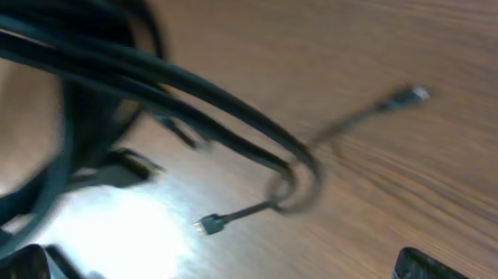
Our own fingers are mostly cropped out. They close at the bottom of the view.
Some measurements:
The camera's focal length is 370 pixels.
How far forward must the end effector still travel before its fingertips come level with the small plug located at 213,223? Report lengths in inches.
11.2 inches
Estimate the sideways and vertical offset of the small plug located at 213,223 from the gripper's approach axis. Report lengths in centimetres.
left 1.1 centimetres; down 20.2 centimetres
